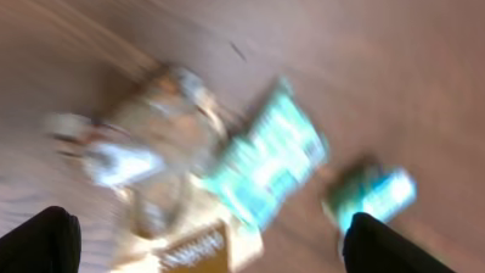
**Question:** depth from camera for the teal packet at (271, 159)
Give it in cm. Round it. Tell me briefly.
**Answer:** The range from the camera to the teal packet at (271, 159) is 37 centimetres.

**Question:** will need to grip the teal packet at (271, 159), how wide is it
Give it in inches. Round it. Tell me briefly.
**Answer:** The teal packet at (271, 159) has a width of 3 inches.

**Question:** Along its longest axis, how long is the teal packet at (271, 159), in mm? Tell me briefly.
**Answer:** Measured end to end, the teal packet at (271, 159) is approximately 116 millimetres.

